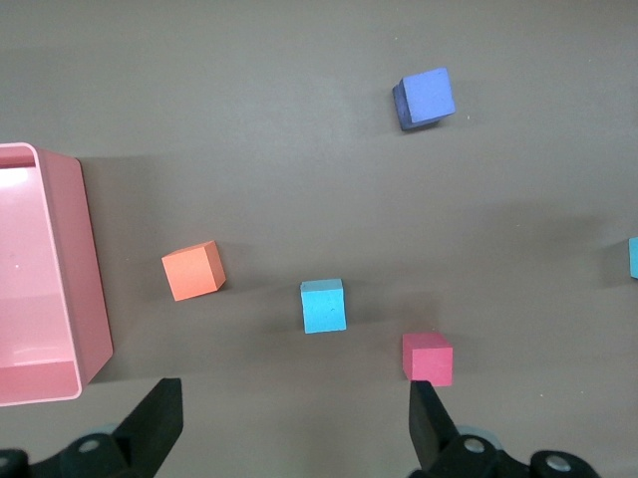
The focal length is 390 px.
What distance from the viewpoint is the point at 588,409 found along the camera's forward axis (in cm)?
63.8

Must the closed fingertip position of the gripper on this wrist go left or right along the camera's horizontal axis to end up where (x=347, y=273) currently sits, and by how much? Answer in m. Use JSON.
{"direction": "right", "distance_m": 0.049}

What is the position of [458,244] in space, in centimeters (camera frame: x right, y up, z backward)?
(20.6, -0.2, -58.5)

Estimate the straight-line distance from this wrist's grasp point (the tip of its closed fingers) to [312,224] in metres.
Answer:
0.42

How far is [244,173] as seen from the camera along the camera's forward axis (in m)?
0.56

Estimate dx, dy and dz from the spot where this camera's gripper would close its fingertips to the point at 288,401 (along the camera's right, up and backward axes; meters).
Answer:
(-0.043, -0.191, -0.450)

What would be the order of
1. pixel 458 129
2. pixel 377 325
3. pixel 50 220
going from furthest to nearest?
1. pixel 377 325
2. pixel 458 129
3. pixel 50 220

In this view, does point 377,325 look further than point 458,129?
Yes

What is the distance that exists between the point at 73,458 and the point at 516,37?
2.160ft

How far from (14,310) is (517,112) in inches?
31.40

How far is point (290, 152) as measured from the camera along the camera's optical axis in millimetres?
554

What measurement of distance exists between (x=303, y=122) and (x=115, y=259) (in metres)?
0.34

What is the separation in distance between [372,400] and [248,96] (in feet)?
1.65

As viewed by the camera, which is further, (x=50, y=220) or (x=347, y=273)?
(x=347, y=273)

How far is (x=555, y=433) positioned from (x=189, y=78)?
80.3 centimetres

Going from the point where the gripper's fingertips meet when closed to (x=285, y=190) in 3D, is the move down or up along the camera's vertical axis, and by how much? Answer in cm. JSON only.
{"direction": "up", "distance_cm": 13.9}

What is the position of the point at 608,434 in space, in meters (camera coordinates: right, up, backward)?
(0.482, -0.322, -0.646)

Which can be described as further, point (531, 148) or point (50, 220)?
point (531, 148)

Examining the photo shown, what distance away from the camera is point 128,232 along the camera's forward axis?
1.846 ft

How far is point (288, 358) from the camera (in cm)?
60.3

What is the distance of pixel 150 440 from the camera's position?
0.12 m

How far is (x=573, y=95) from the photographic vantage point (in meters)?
0.56

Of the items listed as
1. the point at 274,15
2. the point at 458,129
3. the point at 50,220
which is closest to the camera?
the point at 50,220

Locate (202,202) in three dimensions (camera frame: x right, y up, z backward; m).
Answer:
(-0.173, 0.059, -0.560)

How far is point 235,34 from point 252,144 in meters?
0.15

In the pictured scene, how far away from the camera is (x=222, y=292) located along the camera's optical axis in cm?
58.2

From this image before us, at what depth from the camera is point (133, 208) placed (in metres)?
0.56
